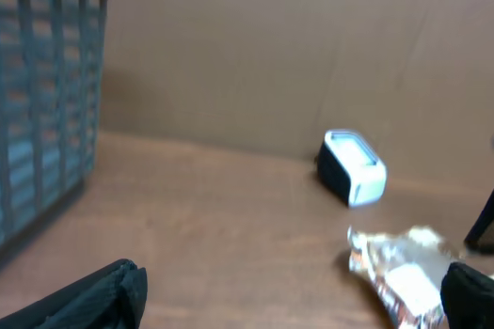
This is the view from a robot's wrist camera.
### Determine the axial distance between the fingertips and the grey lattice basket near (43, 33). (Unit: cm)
20.2 cm.

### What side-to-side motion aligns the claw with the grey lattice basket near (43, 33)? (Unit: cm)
Best guess: 19.9 cm to the left.

